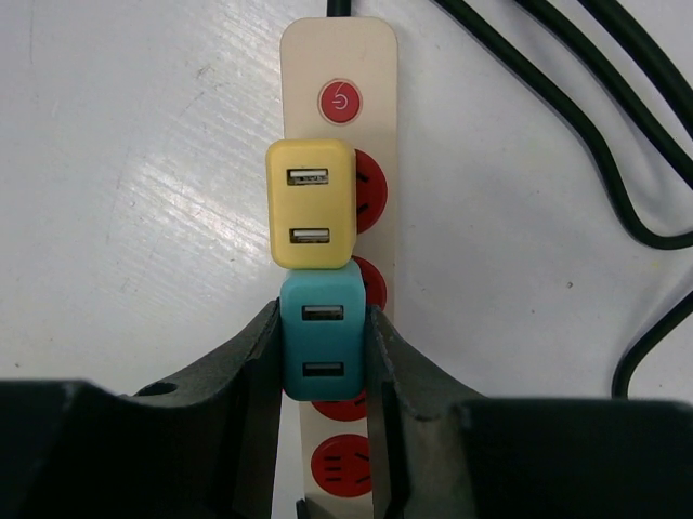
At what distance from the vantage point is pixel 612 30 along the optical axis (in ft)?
0.574

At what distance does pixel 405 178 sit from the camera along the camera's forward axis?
19.5 cm

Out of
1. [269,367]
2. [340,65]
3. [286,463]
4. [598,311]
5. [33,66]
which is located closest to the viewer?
[269,367]

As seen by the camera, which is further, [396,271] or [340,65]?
[396,271]

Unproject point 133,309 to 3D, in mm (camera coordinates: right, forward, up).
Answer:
(-107, 214, -24)

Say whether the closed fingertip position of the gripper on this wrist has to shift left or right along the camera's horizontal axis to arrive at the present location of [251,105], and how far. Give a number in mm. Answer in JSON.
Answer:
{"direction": "left", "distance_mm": 35}

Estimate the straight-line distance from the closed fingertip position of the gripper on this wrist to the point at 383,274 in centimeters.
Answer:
4.1

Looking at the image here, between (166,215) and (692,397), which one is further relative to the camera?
(692,397)

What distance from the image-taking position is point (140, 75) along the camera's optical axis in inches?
7.23

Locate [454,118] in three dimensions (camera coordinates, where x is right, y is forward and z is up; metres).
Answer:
(0.048, 0.187, 0.064)

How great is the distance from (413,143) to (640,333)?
15.2cm

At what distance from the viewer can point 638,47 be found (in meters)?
0.174

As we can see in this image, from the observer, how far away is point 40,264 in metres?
0.208

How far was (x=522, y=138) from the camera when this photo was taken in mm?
189

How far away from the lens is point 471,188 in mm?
196

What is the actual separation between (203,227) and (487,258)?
138 millimetres

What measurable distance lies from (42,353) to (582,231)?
0.280 meters

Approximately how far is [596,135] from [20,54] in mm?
254

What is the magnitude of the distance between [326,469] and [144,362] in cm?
10.9

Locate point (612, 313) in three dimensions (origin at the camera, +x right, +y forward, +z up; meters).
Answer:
(0.135, 0.212, -0.026)

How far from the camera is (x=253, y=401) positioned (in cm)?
7.9

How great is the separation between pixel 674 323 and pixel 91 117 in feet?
0.966

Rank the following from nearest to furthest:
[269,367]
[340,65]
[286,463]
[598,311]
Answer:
[269,367] < [340,65] < [598,311] < [286,463]

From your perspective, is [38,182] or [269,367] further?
[38,182]

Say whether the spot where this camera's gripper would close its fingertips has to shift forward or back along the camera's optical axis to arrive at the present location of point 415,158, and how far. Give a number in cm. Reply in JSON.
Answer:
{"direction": "forward", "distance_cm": 4.3}

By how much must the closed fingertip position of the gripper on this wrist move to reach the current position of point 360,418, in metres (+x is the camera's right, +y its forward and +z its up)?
(0.013, 0.047, -0.055)

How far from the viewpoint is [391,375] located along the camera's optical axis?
0.282 feet
